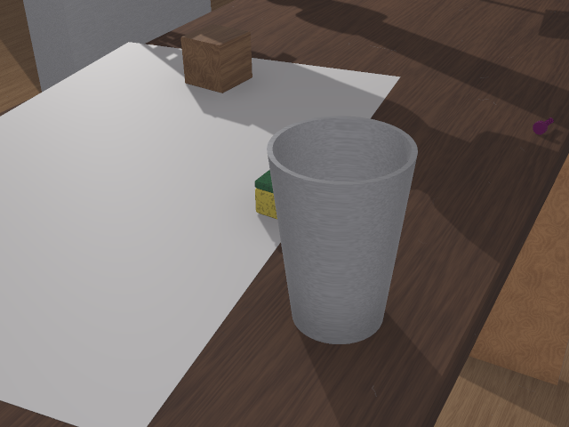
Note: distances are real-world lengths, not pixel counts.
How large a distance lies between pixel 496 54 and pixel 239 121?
32.9cm

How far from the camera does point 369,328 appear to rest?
1.417 ft

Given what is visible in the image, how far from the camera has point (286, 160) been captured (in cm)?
42.1

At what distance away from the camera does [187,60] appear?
761 millimetres

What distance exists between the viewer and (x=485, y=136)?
0.660 m

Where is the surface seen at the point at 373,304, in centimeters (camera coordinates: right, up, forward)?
(5.1, -5.2, 42.1)

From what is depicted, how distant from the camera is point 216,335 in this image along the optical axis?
0.440 metres

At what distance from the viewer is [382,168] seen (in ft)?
1.403

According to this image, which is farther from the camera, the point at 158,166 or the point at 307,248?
the point at 158,166

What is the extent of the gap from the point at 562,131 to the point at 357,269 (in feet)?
1.175

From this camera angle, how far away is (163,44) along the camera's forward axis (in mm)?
884

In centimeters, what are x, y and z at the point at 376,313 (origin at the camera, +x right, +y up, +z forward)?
(5.3, -5.8, 42.8)

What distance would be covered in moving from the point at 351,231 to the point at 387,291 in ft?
0.213

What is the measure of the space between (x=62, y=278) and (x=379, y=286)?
0.705ft

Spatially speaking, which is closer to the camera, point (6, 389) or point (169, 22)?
point (6, 389)

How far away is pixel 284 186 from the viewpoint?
380 millimetres

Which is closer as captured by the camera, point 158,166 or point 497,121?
point 158,166
